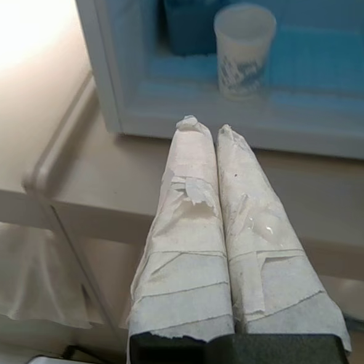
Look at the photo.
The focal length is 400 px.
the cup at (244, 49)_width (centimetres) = 6.0
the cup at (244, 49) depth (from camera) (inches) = 17.3
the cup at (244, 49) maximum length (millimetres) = 110
